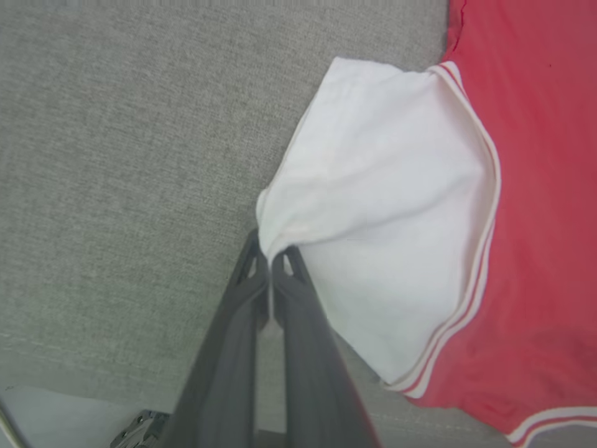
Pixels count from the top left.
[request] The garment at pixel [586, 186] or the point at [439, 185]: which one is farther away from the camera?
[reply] the garment at pixel [586, 186]
